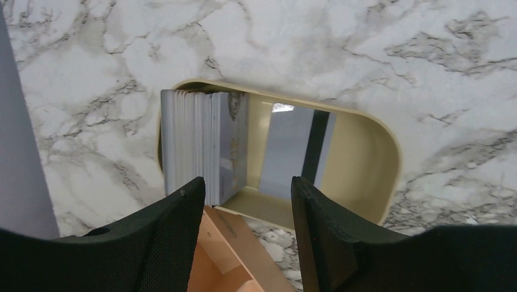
**Must the jaws be moved left so they line up with the tan oval dish at (366, 158)? True or false?**
False.

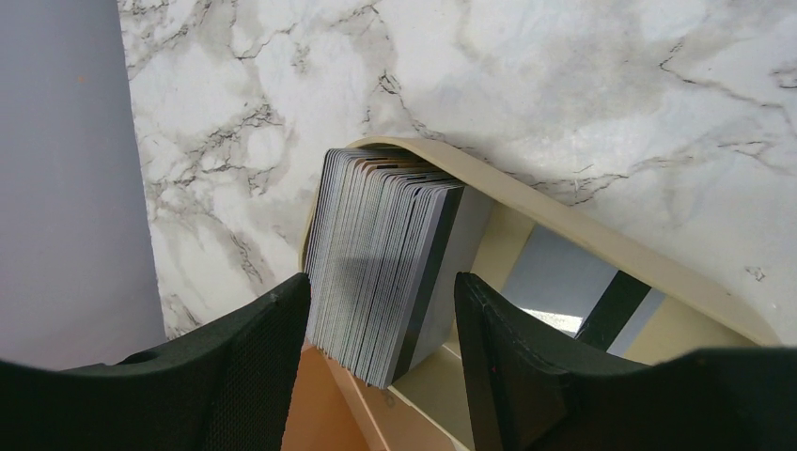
**Must the jaws be moved left so they line up with the tan oval dish at (564, 225)? True or false?**
False.

